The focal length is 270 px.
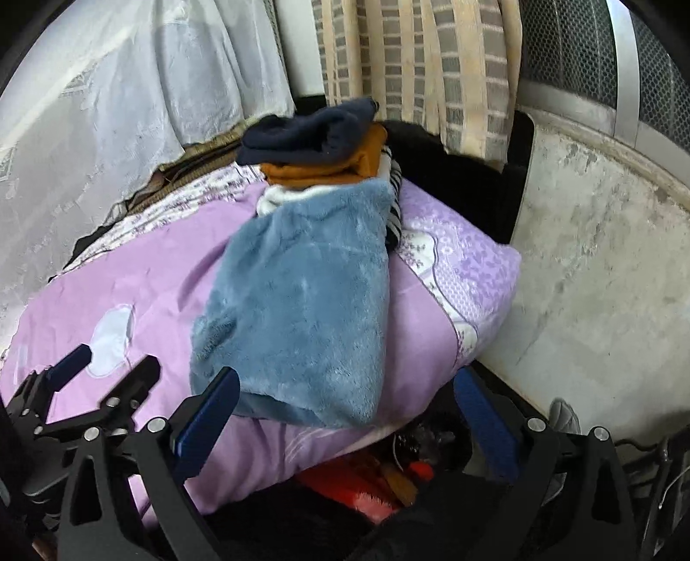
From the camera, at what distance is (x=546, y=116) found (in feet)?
1.033

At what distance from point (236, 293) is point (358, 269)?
0.357ft

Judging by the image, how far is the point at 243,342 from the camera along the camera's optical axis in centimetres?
19.0

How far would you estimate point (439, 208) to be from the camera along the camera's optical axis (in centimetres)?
38.2

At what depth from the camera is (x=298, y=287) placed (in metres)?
0.216

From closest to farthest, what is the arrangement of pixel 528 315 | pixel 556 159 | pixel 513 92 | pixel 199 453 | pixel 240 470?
1. pixel 199 453
2. pixel 240 470
3. pixel 513 92
4. pixel 556 159
5. pixel 528 315

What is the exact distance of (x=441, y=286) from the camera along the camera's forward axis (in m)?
0.286

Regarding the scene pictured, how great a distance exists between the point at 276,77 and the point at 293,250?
2.729ft

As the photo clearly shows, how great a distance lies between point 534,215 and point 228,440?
624 millimetres

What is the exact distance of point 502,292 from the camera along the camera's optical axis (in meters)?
0.292

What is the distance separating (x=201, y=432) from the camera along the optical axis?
0.221ft

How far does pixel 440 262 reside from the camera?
0.309 m

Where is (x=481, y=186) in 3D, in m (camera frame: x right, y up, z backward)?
(0.305, 0.214, -0.520)

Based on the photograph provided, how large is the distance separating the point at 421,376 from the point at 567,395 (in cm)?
69.1

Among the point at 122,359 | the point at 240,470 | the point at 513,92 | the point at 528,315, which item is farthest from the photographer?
the point at 528,315

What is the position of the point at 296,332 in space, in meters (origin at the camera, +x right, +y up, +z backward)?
(-0.035, -0.038, -0.191)

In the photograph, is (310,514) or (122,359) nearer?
(310,514)

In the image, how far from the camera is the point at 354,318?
0.636 feet

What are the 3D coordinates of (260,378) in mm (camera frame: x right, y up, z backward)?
(-60, -68, -173)

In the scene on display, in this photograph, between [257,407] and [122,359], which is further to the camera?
[122,359]

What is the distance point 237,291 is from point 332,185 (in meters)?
0.166

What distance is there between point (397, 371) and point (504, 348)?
63.8 centimetres

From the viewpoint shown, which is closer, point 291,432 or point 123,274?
point 291,432
